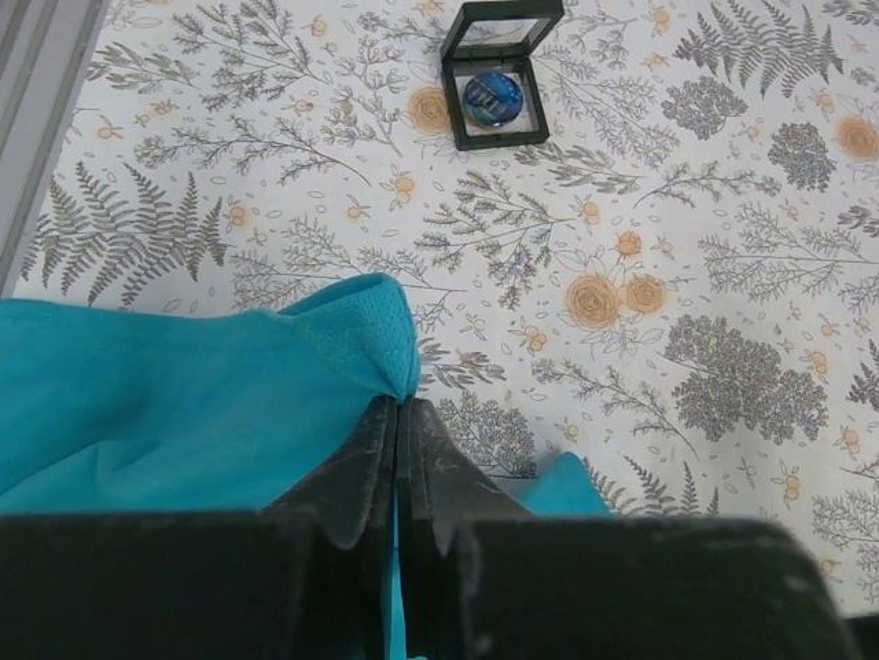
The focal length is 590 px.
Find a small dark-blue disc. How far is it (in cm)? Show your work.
Pixel: (491, 99)
Edges: (462, 100), (522, 100)
Apparent size = 522 - 462 = 60 px
Actual size ~ 4.4 cm
Depth = focal length * actual size / apparent size = 590 * 4.4 / 60 = 43.3 cm
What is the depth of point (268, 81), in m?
0.423
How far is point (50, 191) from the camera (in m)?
0.384
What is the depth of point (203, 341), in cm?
35.3
